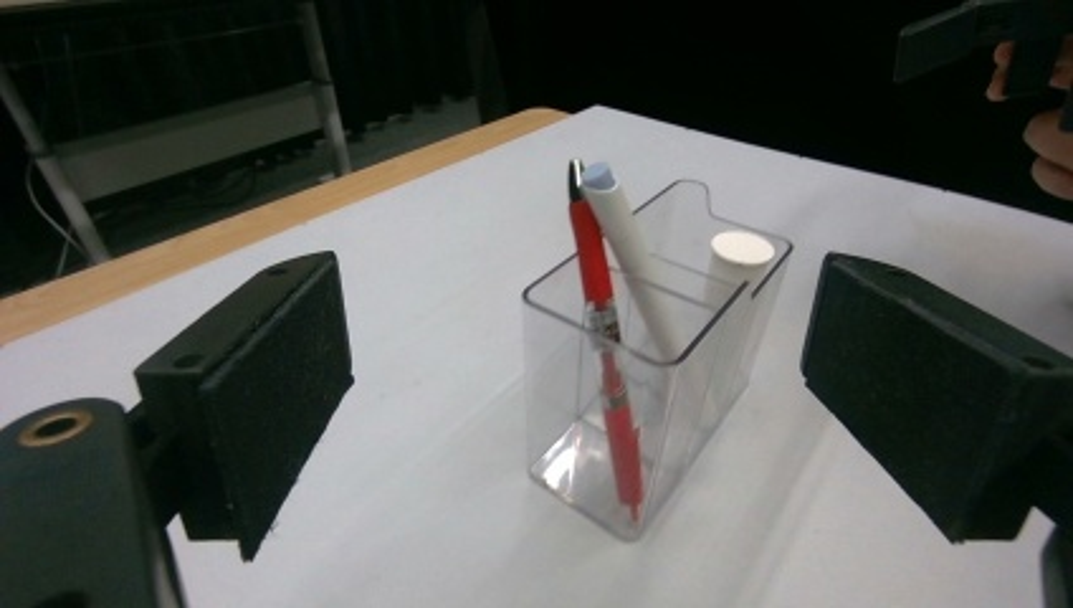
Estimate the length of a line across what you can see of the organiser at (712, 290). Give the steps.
Actual size ≈ 15.5 cm
Edges: (536, 483), (718, 217)
Size in the image = √((718 - 536)² + (483 - 217)²) = 322 px
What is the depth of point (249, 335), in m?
0.071
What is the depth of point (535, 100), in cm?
145.0
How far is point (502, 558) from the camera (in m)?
0.226
